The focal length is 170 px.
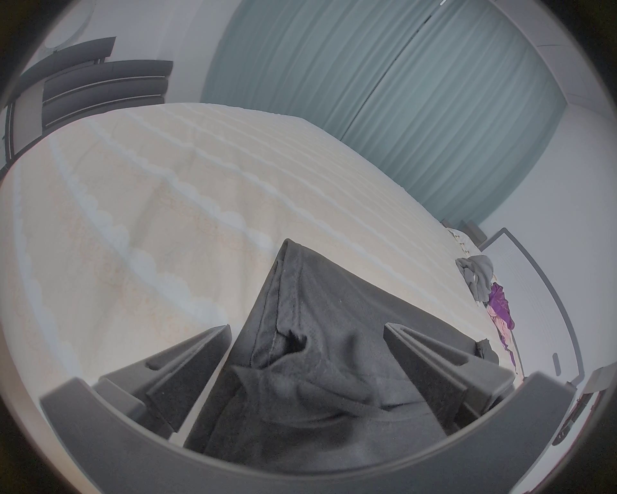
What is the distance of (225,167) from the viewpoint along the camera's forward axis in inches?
7.21

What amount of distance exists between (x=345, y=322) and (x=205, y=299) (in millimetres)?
104

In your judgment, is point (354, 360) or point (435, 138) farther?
point (435, 138)

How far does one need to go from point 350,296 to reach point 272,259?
79 millimetres

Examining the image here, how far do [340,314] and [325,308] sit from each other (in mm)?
14

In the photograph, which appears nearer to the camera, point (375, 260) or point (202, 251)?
point (202, 251)

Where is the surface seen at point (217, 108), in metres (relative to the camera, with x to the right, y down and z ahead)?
(-0.261, -0.399, 0.356)

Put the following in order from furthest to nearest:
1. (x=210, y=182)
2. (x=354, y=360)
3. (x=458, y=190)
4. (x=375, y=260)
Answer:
(x=458, y=190), (x=375, y=260), (x=210, y=182), (x=354, y=360)

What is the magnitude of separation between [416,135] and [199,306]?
5.556ft

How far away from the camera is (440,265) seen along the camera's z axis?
1.267 ft

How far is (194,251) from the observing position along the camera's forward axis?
10.5cm

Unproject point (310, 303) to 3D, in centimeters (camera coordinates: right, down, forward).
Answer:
(0.2, 4.3, 12.5)

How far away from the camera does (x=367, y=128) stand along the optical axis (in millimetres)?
1173

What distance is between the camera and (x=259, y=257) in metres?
0.131

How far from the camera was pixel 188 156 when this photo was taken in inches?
6.36

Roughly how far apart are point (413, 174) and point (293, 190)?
1.545 m

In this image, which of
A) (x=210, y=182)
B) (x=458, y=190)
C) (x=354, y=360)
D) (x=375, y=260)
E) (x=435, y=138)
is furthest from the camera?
(x=458, y=190)

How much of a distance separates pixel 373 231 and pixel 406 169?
1.421 meters

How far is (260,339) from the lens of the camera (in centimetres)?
9.1

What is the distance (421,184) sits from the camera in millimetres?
1306

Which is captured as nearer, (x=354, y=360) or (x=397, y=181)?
(x=354, y=360)

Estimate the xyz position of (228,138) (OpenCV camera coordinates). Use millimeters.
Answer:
(-140, -193, 246)

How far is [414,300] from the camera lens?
0.677 feet
